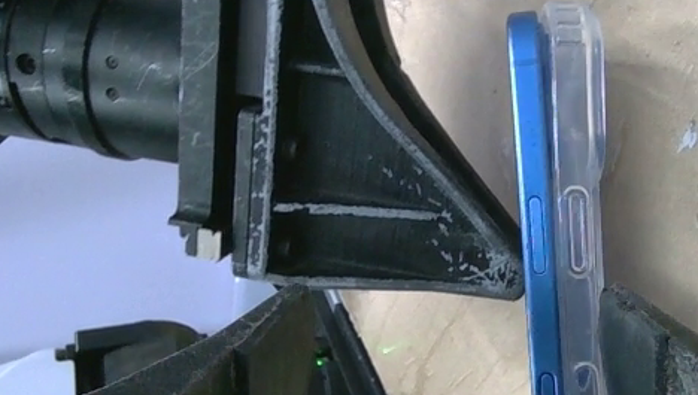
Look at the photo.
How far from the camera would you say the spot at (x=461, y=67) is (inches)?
around 10.6in
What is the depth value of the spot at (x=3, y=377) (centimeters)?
around 35.5cm
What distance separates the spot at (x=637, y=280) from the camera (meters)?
around 0.177m
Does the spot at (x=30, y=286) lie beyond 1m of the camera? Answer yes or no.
no
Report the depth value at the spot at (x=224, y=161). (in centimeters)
around 18.8cm
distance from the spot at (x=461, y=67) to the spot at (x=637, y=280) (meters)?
around 0.127m
